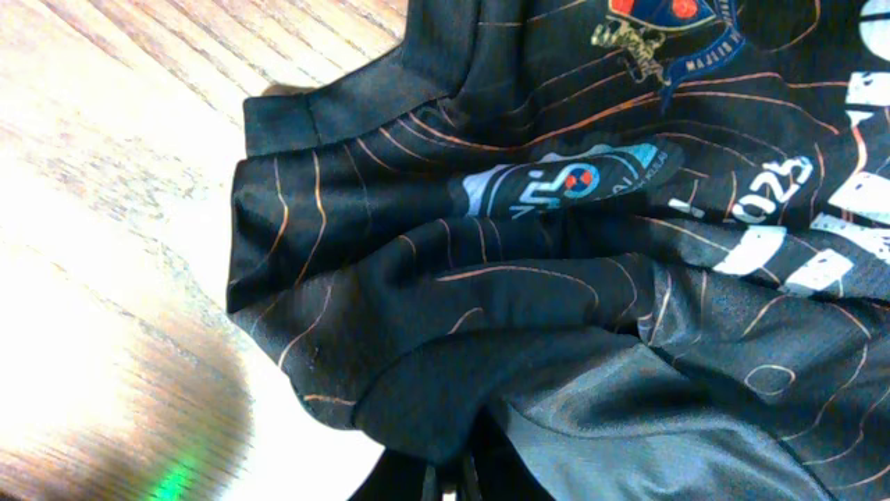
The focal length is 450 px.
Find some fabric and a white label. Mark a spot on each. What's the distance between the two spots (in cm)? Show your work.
Fabric: pixel (561, 215), depth ≈ 12.8 cm
White label: pixel (761, 241), depth ≈ 12.7 cm
Difference across the image ≈ 5.7 cm
Depth difference = 12.8 − 12.7 = 0.1 cm
Total distance = √(difference across the image² + depth difference²) = √(5.7² + 0.1²) = 5.7 cm
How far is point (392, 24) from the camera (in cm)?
11.8
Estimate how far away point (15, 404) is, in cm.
16.9
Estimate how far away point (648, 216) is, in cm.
13.0
